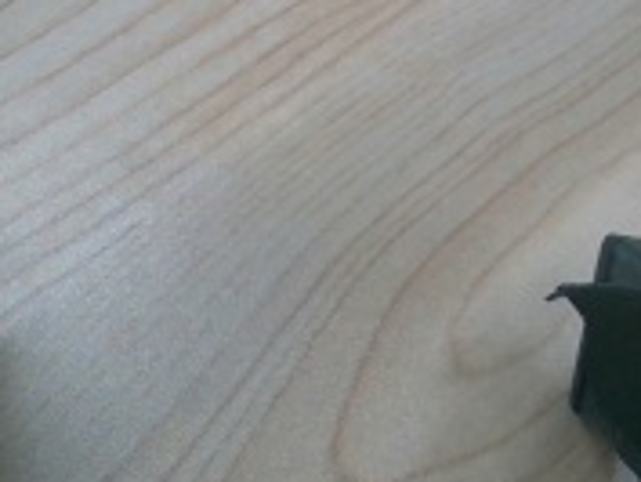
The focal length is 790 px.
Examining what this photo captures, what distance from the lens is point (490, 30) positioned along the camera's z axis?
0.14 metres

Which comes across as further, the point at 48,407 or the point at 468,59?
the point at 468,59

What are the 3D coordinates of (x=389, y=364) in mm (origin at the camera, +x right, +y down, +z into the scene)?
(9, 18, 113)

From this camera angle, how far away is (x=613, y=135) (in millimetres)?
134

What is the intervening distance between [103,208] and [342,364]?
4.3cm

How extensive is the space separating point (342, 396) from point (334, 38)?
0.06 m

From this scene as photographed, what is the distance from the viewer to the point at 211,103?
5.03 inches

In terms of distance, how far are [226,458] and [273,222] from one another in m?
0.04

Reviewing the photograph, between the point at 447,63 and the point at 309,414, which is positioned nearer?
the point at 309,414

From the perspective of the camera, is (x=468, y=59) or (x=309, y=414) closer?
(x=309, y=414)

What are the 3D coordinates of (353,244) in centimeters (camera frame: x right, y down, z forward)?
(0.4, 0.1, 12.0)

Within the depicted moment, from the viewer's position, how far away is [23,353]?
0.347 ft

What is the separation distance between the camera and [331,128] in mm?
129

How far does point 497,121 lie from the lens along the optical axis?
0.13 metres

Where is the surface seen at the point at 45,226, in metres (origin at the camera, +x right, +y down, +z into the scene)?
(-0.042, -0.002, 0.115)

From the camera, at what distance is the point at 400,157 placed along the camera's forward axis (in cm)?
12.8

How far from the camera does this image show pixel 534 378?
0.12 meters

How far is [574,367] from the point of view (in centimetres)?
11.6

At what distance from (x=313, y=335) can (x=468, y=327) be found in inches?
0.89

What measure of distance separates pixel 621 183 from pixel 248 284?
0.200 ft
